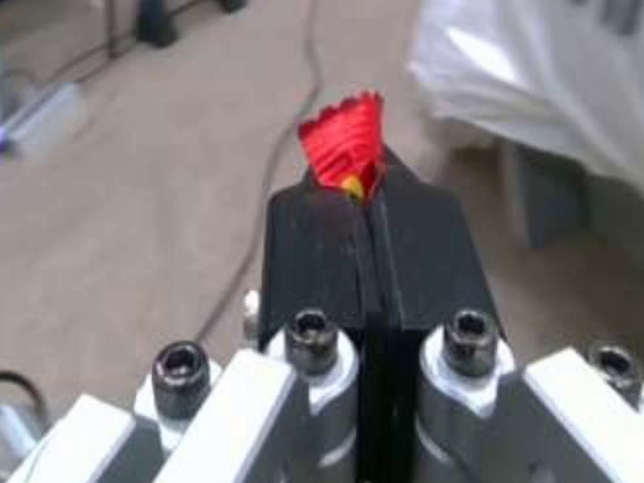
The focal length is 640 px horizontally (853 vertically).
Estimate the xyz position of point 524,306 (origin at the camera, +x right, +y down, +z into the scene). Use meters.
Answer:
(0.239, 0.057, 0.770)

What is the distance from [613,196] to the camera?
2.418 ft

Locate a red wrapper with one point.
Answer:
(346, 142)

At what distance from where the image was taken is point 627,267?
0.754 m

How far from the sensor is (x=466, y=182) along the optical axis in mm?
919

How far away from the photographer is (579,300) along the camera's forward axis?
751 mm

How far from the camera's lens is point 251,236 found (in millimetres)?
1002

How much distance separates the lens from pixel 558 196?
812mm

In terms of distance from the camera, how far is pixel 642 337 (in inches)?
27.67

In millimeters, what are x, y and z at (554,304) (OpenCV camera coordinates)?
(270, 54, 759)

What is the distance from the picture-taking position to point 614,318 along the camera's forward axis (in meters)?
0.723
